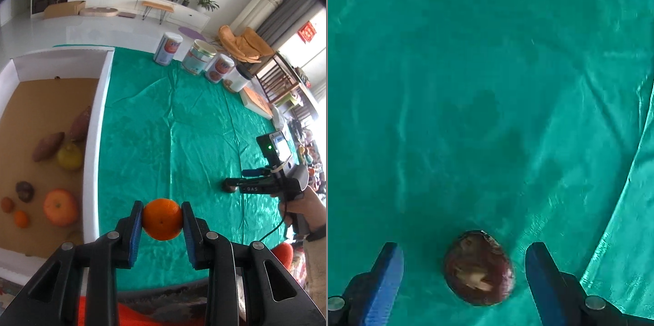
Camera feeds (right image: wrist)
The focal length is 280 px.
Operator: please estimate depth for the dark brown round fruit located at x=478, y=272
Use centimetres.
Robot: It's roughly 16.8 centimetres from the lens.
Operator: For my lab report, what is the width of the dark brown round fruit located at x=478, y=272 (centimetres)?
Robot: About 4.2 centimetres across.
